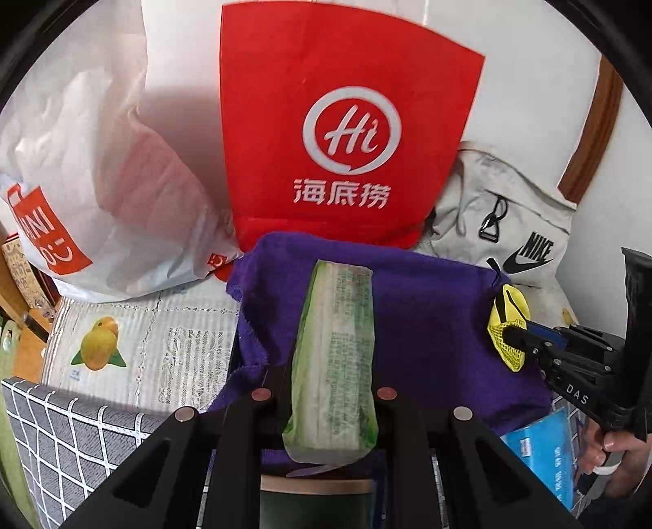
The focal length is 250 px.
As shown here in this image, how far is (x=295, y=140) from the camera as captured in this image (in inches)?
7.47

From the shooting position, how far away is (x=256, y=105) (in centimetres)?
15.9

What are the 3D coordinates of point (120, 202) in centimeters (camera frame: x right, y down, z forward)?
(-14.6, -5.8, 13.1)

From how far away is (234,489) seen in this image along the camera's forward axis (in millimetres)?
39

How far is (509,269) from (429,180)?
19.5 cm

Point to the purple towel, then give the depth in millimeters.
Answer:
[428, 326], 254 millimeters

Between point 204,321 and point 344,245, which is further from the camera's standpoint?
point 344,245

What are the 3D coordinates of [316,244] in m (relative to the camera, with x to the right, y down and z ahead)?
(-0.006, -0.041, 0.269)

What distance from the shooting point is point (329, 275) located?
95 millimetres

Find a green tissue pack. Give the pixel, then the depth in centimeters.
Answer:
(334,358), 7.0 centimeters

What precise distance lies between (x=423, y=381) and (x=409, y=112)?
24.8 cm

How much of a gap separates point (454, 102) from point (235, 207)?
9.57 inches

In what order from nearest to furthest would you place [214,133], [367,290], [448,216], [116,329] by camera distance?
1. [367,290]
2. [116,329]
3. [214,133]
4. [448,216]

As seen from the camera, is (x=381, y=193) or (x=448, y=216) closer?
(x=381, y=193)

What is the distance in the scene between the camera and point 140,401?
0.165 m

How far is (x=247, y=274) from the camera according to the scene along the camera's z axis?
228 millimetres

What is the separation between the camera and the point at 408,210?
258 mm

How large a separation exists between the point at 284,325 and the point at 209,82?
299 mm

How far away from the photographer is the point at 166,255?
0.203 meters
